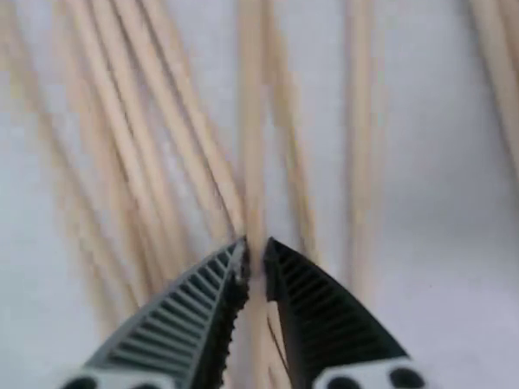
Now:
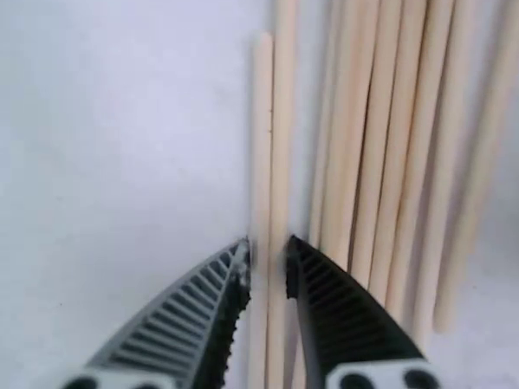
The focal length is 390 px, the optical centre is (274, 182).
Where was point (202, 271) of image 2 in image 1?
on the gripper
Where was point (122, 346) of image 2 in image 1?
on the gripper
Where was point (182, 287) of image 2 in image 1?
on the gripper
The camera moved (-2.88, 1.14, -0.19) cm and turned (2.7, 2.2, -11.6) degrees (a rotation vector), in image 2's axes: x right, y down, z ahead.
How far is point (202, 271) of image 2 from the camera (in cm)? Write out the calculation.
Match in image 1: it moves with the camera, so can't triangulate
Depth ≈ 10.8 cm
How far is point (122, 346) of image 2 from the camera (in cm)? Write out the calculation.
Match in image 1: it moves with the camera, so can't triangulate
Depth ≈ 8.5 cm
